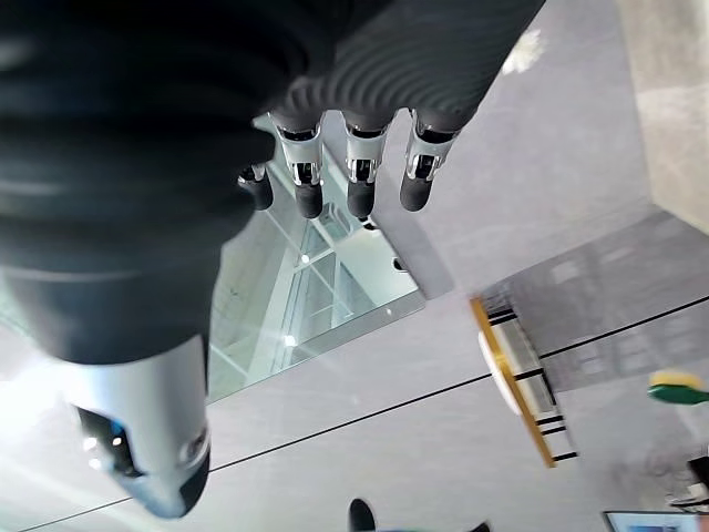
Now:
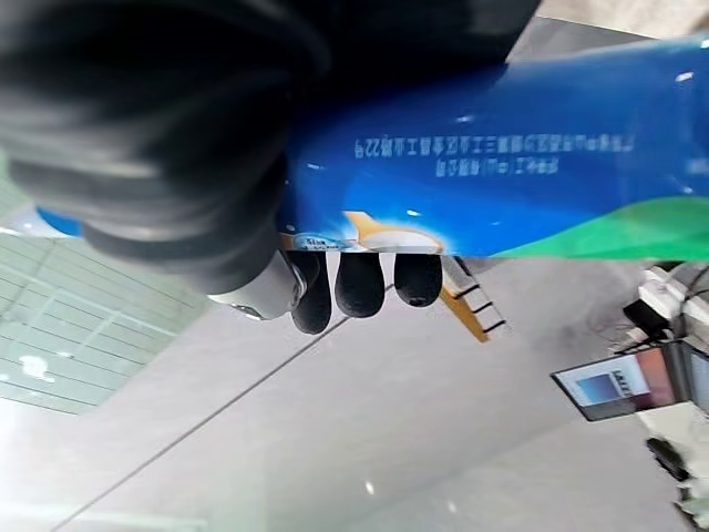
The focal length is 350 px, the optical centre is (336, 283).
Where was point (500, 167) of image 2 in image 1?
out of view
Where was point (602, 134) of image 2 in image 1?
out of view
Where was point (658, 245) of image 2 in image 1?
out of view
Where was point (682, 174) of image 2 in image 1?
out of view
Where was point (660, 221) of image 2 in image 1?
out of view
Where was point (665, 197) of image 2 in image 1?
out of view
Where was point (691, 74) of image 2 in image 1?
out of view
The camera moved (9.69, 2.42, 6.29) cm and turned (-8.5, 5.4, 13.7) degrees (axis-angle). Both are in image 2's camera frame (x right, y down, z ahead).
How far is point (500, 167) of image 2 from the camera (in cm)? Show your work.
In image 1: out of view, so can't triangulate
Depth by eye ≈ 7.0 cm
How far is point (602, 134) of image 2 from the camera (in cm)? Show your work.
In image 1: out of view, so can't triangulate
Depth by eye ≈ 6.5 cm
